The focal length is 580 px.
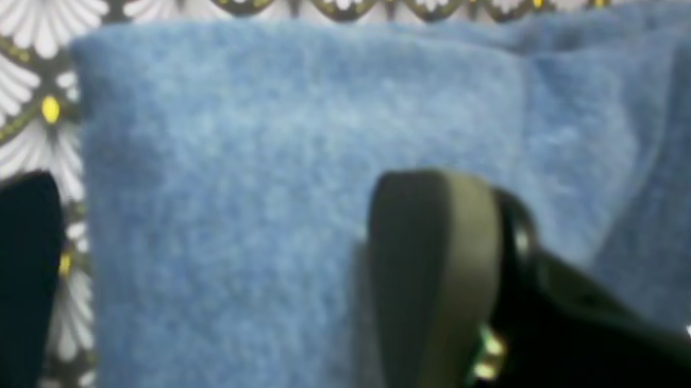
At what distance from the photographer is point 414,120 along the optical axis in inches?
5.57

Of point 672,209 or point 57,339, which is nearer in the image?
point 57,339

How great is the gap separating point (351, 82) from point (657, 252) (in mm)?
120

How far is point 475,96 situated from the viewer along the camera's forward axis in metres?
0.16

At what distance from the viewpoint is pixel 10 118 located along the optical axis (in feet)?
0.42

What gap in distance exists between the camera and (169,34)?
116 mm

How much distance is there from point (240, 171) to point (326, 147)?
20 mm

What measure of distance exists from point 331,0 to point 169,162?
3.94 inches

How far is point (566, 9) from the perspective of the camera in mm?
254

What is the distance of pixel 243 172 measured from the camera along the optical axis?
4.45 inches

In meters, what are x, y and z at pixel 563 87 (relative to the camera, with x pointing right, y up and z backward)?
(0.058, 0.028, -0.178)

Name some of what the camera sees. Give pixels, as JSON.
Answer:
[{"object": "T-shirt", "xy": [275, 284]}]

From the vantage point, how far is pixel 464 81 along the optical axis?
0.16 m

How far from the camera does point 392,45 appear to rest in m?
0.14

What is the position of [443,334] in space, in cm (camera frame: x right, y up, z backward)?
(1.3, -2.0, -8.5)

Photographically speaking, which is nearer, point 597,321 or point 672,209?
point 597,321

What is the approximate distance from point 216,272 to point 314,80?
4.9cm
